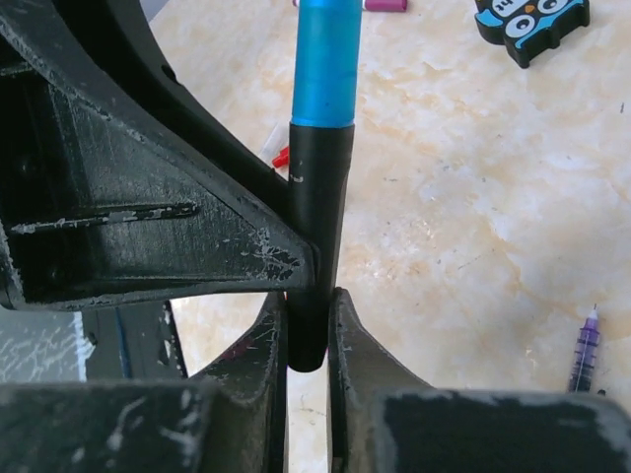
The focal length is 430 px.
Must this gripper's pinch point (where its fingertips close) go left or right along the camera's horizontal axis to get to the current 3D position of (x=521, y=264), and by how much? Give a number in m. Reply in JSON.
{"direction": "right", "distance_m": 0.120}

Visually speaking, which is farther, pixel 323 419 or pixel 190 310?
pixel 190 310

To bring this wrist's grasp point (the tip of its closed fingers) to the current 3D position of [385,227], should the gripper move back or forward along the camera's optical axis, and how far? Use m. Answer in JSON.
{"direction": "forward", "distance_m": 0.154}

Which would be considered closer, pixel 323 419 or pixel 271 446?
pixel 271 446

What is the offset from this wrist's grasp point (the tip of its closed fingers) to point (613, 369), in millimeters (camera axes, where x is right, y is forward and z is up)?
(148, 55, -44)

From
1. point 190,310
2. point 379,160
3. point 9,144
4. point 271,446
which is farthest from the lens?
point 190,310

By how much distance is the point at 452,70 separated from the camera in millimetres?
316

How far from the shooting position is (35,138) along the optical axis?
0.377 ft

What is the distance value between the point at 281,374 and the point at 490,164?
0.795 feet

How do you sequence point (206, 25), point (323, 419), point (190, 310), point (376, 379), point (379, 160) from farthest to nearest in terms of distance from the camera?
point (206, 25) > point (190, 310) > point (379, 160) > point (323, 419) > point (376, 379)

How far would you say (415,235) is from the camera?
287mm

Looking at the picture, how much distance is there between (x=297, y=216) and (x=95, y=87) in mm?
59

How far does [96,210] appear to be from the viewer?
11.7cm

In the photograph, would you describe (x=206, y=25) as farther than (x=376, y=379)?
Yes

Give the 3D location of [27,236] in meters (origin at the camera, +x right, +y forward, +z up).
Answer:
(-0.077, 0.114, 0.000)

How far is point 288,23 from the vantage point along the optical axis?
0.450 metres

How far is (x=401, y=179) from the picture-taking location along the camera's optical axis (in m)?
0.308

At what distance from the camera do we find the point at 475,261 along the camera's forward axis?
0.259 meters

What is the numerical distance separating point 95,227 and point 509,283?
21.6cm

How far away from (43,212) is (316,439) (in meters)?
0.224

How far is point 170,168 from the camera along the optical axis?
4.33 inches

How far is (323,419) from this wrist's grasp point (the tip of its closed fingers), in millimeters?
163

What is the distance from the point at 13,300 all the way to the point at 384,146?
0.871 feet

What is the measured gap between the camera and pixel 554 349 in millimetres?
221

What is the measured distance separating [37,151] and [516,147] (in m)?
0.258

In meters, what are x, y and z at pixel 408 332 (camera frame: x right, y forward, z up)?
(0.059, 0.267, -0.061)

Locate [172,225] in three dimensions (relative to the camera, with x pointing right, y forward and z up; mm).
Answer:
(-38, 115, 3)
